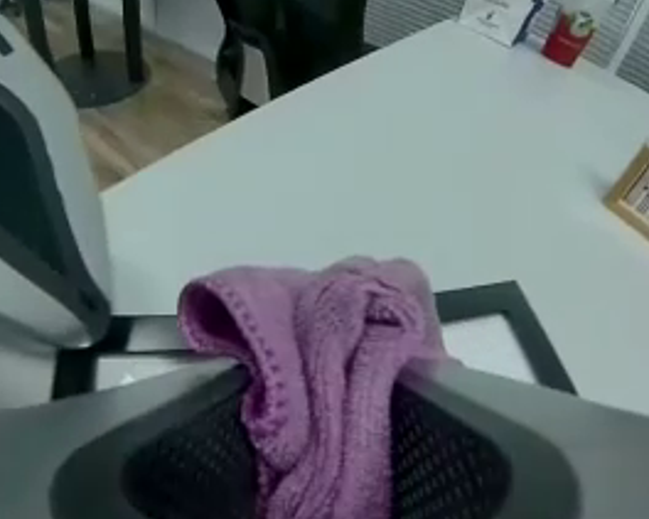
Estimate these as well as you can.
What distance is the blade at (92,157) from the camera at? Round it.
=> I can't spot any blade.
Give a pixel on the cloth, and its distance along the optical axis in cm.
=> (315,377), 9 centimetres
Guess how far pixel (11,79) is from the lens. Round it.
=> I'd say 9 centimetres.
